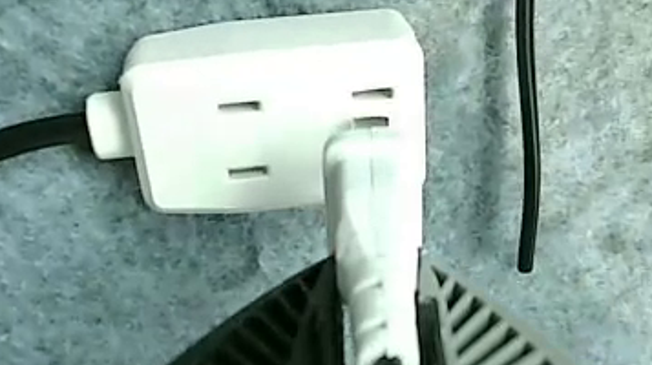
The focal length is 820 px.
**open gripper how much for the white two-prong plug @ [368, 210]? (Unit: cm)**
1.1 cm

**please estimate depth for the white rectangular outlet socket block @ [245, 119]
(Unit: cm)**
13.6 cm

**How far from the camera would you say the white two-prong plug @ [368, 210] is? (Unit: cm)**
11.7 cm

